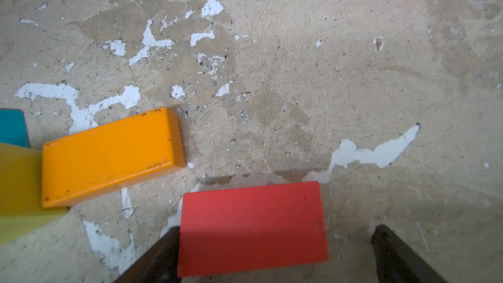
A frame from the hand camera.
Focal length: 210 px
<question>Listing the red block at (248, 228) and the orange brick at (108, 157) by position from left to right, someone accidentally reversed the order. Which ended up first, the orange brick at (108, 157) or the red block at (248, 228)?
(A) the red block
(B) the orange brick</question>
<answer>A</answer>
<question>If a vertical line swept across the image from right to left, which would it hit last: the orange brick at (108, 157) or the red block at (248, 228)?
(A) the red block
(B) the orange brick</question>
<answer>B</answer>
